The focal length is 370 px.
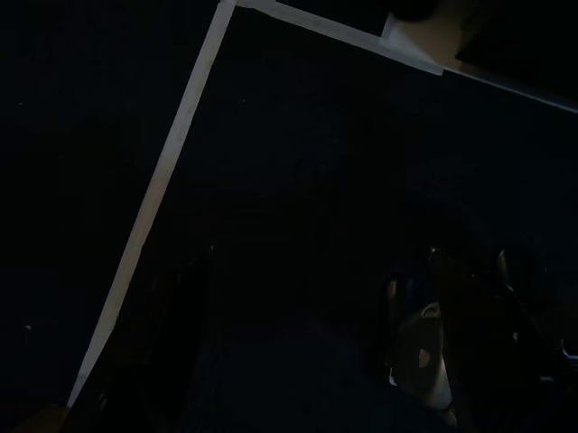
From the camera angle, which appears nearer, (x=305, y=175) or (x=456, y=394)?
(x=456, y=394)

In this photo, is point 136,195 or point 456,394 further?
point 136,195

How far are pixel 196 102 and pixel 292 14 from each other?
6.77 inches

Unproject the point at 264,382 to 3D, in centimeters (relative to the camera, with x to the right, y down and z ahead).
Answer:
(-3.6, 21.5, 47.3)

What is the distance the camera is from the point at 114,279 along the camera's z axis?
46.1cm

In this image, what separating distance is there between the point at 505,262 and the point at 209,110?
0.45 m

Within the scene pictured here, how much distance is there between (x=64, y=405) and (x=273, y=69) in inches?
19.20

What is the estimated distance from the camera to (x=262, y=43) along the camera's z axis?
47.7 cm

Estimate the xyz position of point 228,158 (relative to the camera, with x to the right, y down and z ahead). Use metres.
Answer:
(-0.081, -0.072, 0.466)

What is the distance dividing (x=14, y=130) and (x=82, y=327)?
0.26 m

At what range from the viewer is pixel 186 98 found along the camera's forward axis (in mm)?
465

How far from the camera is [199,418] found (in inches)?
18.46

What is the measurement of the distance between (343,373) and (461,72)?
17.30 inches

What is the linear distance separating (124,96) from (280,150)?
0.21 meters

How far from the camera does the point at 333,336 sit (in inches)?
18.54

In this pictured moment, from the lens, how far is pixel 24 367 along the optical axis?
0.45m

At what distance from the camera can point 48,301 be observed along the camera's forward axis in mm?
458

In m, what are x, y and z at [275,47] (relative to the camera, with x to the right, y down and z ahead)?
(-0.022, -0.219, 0.478)

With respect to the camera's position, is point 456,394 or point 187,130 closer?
point 456,394

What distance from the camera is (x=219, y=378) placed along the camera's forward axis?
47.0 cm

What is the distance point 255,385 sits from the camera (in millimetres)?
473
